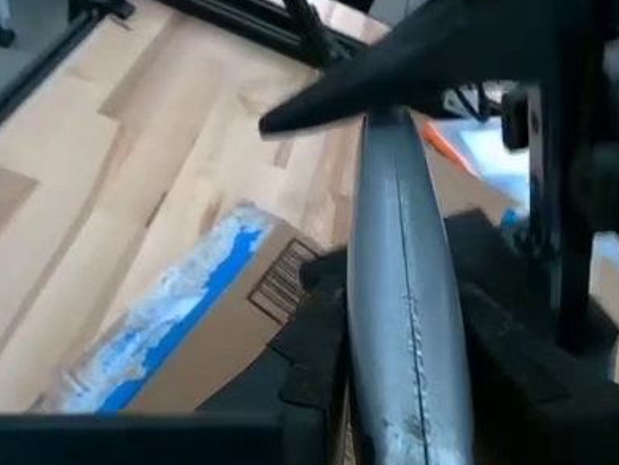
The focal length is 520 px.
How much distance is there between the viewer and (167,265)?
399 mm

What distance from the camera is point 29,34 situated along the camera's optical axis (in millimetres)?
1702

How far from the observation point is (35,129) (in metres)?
0.433

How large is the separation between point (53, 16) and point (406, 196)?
6.701 ft

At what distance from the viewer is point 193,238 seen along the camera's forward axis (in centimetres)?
42.1

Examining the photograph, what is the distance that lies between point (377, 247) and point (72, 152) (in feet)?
1.329

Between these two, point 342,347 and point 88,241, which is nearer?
point 342,347

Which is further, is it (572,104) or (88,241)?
(88,241)

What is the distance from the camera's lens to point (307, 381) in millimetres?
65

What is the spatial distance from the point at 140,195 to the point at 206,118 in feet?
0.391

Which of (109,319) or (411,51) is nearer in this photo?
(411,51)

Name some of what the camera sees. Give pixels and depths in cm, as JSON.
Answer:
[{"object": "bar", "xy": [403, 325], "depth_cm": 7.9}]

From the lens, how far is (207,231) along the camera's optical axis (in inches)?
16.86

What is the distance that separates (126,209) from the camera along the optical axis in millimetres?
415

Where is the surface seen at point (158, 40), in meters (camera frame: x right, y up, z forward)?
(-0.162, 0.207, 0.557)

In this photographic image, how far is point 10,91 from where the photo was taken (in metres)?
0.444

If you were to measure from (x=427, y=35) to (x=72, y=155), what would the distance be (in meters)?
0.376

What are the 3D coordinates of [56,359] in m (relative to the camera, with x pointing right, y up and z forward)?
(-0.157, -0.079, 0.334)
